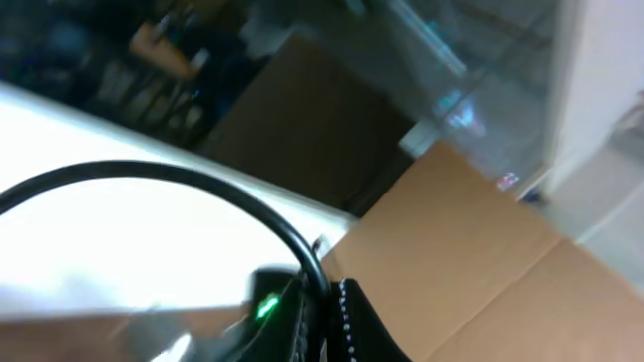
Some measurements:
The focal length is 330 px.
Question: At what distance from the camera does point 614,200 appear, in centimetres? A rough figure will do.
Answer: About 282 cm

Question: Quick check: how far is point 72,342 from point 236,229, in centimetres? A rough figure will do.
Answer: About 35 cm

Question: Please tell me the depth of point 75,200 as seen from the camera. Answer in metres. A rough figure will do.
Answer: About 0.47 m

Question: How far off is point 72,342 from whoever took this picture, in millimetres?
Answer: About 587 mm

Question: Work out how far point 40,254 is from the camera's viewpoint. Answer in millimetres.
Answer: About 498 mm

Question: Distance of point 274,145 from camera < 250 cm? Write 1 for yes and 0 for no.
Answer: 1

